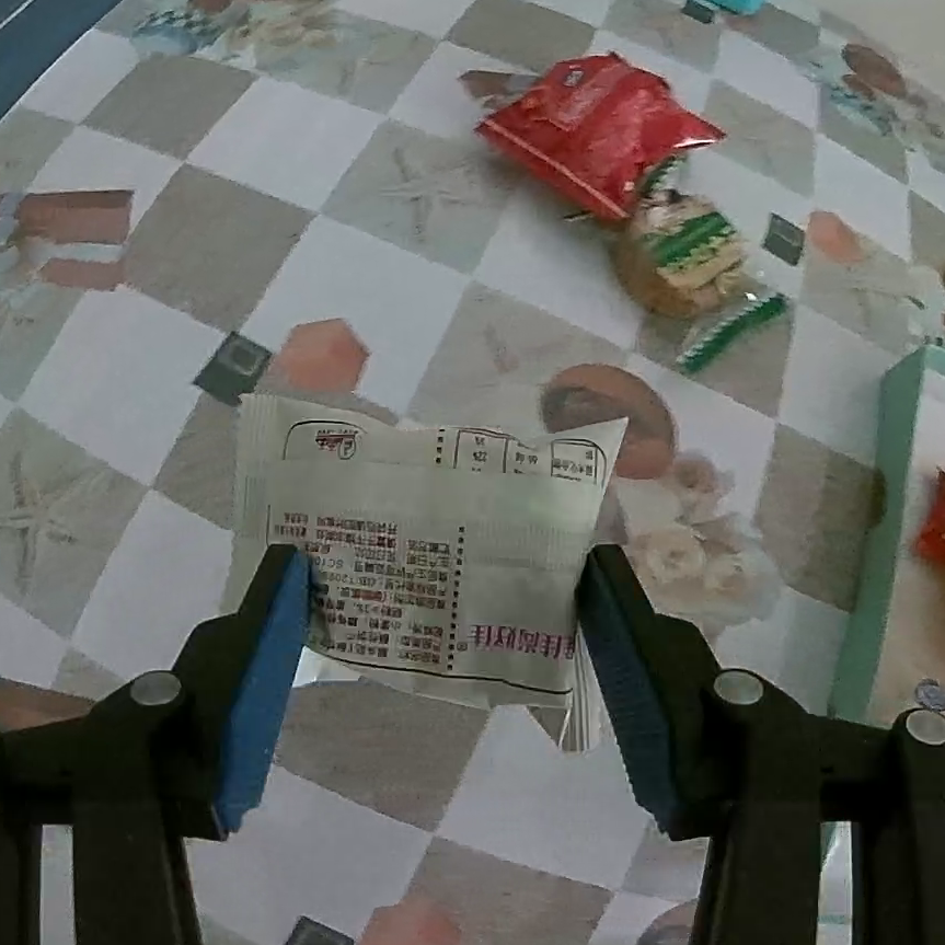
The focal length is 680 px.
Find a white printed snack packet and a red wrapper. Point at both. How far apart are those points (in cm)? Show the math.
White printed snack packet: at (450, 543), depth ≈ 11.6 cm
Red wrapper: at (596, 123), depth ≈ 23.9 cm
Offset in the image plane ≈ 14.1 cm
Depth offset = 23.9 − 11.6 = 12.3 cm
Distance = √(offset in the image plane² + depth offset²) = √(14.1² + 12.3²) = 18.7 cm
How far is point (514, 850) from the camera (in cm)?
17.5
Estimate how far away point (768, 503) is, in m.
0.225
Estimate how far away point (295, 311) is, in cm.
23.7
